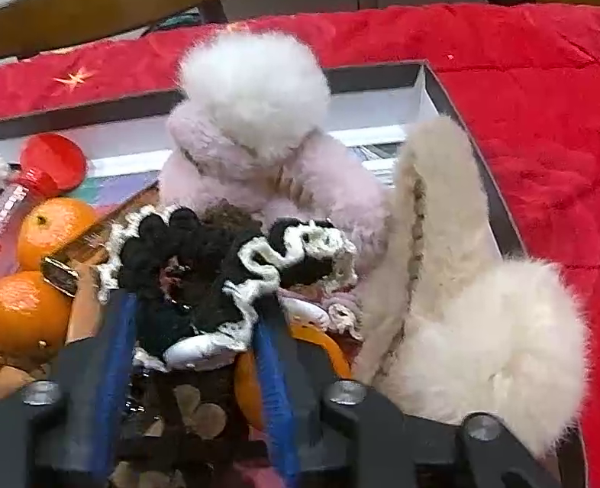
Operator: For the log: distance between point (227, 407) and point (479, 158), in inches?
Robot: Straight line: 5.4 in.
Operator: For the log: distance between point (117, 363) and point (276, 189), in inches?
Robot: Straight line: 3.8 in.
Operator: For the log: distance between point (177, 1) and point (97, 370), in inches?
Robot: Straight line: 23.0 in.
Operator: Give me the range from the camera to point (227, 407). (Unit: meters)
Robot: That's 0.138 m.
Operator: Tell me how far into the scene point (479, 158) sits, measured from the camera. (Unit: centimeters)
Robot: Around 18.6 cm.
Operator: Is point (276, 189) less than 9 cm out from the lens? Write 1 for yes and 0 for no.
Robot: 0
